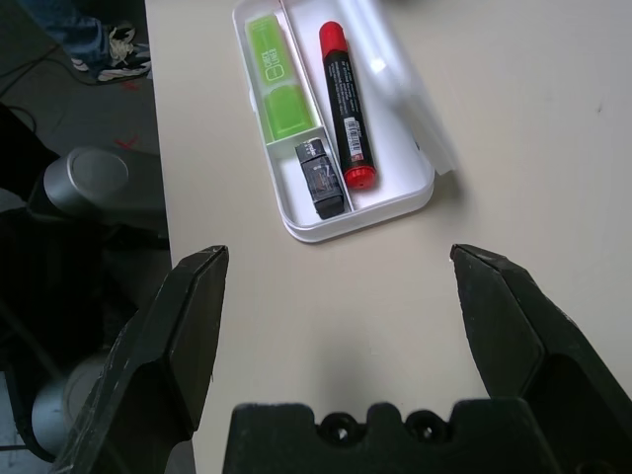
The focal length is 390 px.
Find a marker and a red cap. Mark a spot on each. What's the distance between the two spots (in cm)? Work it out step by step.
Marker: at (354, 148), depth ≈ 21.8 cm
Red cap: at (332, 34), depth ≈ 25.3 cm
Gap in the image plane ≈ 8.4 cm
Depth gap = 25.3 - 21.8 = 3.5 cm
Straight-line distance = √(gap in the image plane² + depth gap²) = √(8.4² + 3.5²) = 9.1 cm
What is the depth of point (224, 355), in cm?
20.0
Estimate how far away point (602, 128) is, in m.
0.21
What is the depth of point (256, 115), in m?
0.24
